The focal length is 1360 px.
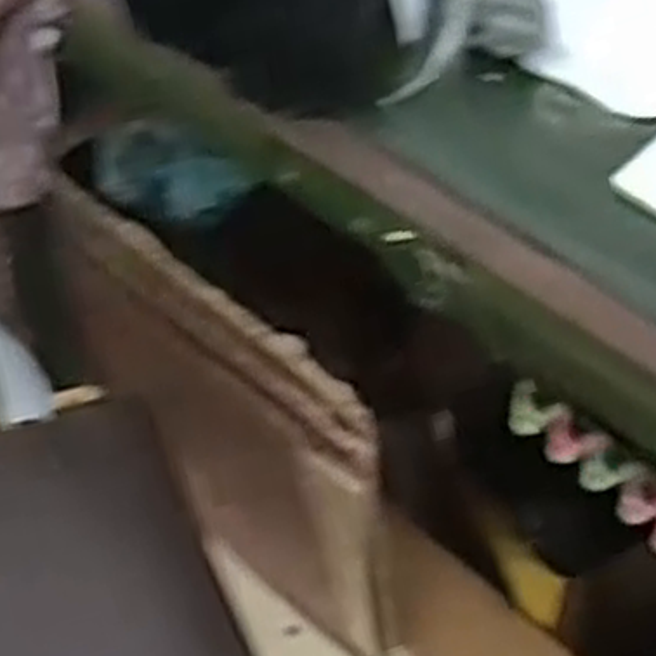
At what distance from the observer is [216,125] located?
100.6cm

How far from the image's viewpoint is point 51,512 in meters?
1.015

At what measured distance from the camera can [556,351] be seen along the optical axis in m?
0.861

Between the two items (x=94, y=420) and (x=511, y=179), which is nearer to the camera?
(x=511, y=179)

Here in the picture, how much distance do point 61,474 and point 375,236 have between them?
0.999ft

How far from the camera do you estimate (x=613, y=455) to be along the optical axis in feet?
2.950

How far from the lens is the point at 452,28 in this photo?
0.996m

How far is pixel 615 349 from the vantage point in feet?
2.690

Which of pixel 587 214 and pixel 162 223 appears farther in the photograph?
pixel 162 223

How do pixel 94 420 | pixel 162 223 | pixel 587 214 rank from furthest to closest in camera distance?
pixel 162 223 → pixel 94 420 → pixel 587 214

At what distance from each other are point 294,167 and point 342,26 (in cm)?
10.8

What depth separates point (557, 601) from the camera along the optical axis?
124.4 centimetres

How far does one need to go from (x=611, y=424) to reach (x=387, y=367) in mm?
731

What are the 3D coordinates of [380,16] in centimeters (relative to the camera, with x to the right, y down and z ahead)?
(3.9, -22.9, 98.3)

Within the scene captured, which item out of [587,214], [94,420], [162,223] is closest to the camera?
[587,214]

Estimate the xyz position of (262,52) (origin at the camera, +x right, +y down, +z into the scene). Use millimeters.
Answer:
(-46, -192, 938)

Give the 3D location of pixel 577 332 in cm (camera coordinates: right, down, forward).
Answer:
(15.5, 0.3, 84.1)

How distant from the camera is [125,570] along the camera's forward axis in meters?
0.994

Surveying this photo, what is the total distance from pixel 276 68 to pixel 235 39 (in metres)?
0.036

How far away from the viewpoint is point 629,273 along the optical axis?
0.919 metres

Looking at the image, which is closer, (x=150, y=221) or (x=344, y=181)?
(x=344, y=181)

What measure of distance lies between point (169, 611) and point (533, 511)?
40.7 cm

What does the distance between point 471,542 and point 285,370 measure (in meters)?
0.295
